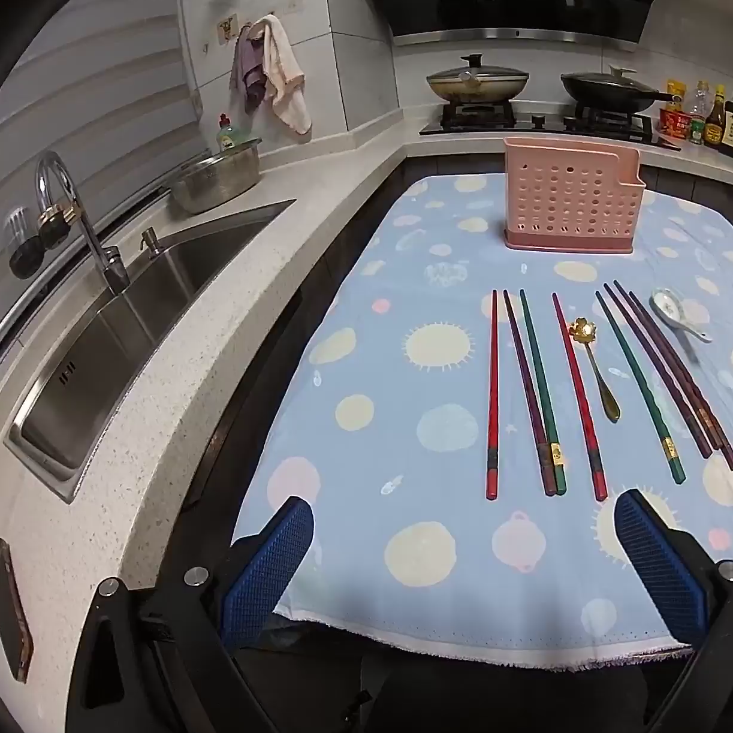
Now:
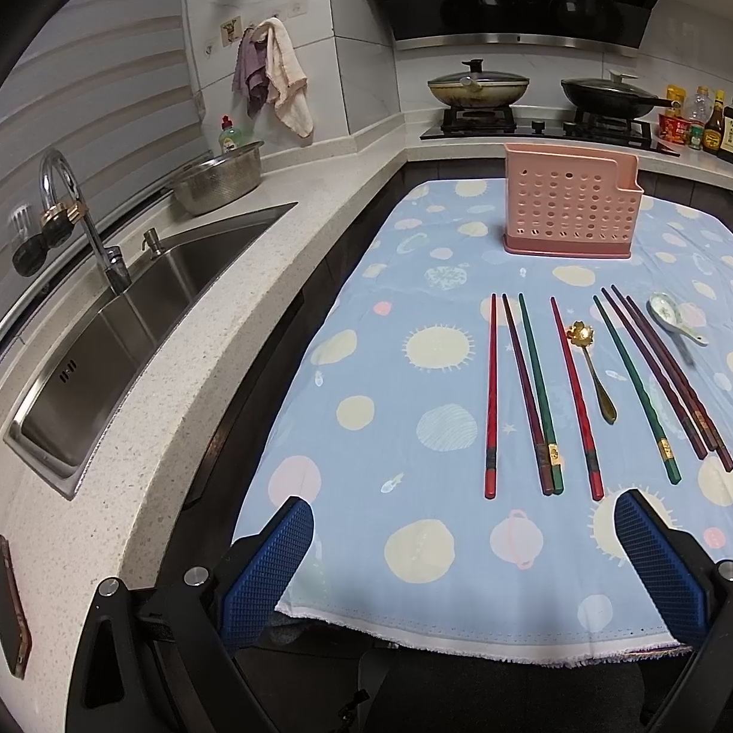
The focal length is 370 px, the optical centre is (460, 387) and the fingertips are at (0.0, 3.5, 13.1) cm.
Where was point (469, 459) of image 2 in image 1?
[470, 459]
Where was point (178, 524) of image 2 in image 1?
[176, 527]
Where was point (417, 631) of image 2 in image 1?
[417, 636]
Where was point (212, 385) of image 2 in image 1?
[209, 386]
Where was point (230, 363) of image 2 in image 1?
[227, 364]
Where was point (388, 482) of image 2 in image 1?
[387, 484]
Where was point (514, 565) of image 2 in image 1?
[516, 568]
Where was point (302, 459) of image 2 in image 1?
[301, 461]
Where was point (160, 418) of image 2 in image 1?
[157, 420]
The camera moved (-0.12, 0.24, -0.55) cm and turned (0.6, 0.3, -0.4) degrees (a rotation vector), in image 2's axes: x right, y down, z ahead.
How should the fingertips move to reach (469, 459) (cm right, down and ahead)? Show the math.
Same point in image 1: (470, 459)
Lens distortion: small
Corrected for the turn = (470, 459) rotated by (-0.6, -0.3, 0.4) degrees = (468, 463)
Shift in y = 463 − 459 = 4 px, too small to triangulate
Estimated depth ≈ 27.0 cm
Right of the camera = (x − centre x) × depth / focal length = (469 − 460) × 27.0 / 370 = 0.7 cm
Down from the camera = (y − centre y) × depth / focal length = (459 − 387) × 27.0 / 370 = 5.3 cm
From the fingertips = (right, down, depth) − fingertips = (0.7, 5.3, 27.0) − (0.0, 3.5, 13.1) = (0.7, 1.8, 13.9) cm
If I closed now, would that point be between the fingertips? no
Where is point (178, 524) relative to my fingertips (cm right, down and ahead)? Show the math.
Same point in image 1: (176, 527)
Lens distortion: too large to triangulate
Estimated depth ≈ 21.4 cm
Right of the camera ≈ -22.4 cm
Down from the camera ≈ 10.9 cm
From the fingertips = (right, down, depth) − fingertips = (-22.4, 10.9, 21.4) − (0.0, 3.5, 13.1) = (-22.4, 7.4, 8.3) cm
If I closed now, would that point be between the fingertips? no
